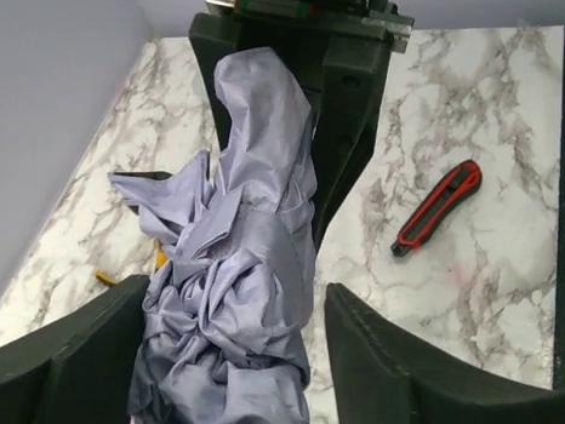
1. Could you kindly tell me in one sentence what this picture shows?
A crumpled greyish-lavender cloth is bunched up near black gripper fingers, above a white marble-patterned surface where a red and black utility knife lies.
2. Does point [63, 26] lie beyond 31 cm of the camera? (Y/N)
Y
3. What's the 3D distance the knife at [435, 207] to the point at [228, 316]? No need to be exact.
approx 50 cm
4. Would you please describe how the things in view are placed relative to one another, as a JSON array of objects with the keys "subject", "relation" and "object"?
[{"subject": "utility knife", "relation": "on", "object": "marble-patterned surface"}, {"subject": "cloth", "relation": "to the left of", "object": "utility knife"}]
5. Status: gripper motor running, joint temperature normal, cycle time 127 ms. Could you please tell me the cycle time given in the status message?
The cycle time is 127 ms.
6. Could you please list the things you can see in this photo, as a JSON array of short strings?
["crumpled cloth", "red and black utility knife", "marble-patterned surface", "black gripper fingers", "black device at the top edge", "small yellow object partly hidden behind the cloth"]
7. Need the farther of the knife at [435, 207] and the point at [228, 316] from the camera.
That's the knife.
